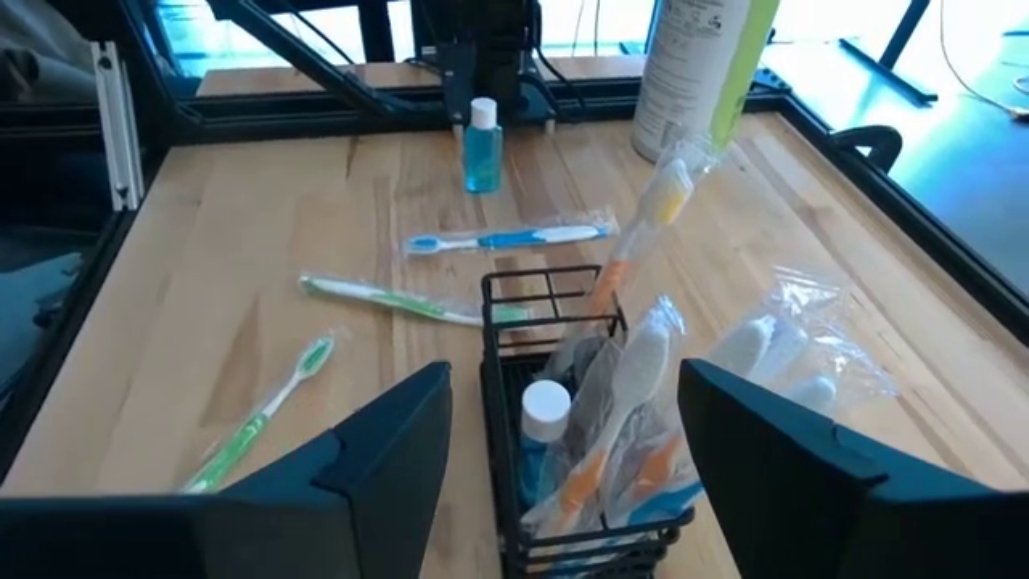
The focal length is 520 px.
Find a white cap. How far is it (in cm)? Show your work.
Pixel: (544, 396)
Edges: (543, 441), (548, 380)
Size in the image = √((548 - 543)² + (441 - 380)²) = 61 px
Physical size ≈ 2.8 cm
Depth = focal length · physical size / size in the image = 520 · 2.8 / 61 = 23.9 cm
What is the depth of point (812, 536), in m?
0.066
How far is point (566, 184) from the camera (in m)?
0.539
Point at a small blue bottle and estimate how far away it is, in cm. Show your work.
Pixel: (484, 134)
Edges: (481, 192), (484, 99)
Size in the image = √((484 - 481)² + (192 - 99)²) = 93 px
Physical size ≈ 9.0 cm
Depth = focal length · physical size / size in the image = 520 · 9.0 / 93 = 50.3 cm
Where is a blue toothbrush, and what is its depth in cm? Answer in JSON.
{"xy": [423, 243], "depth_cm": 45.1}
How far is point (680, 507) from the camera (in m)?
0.208
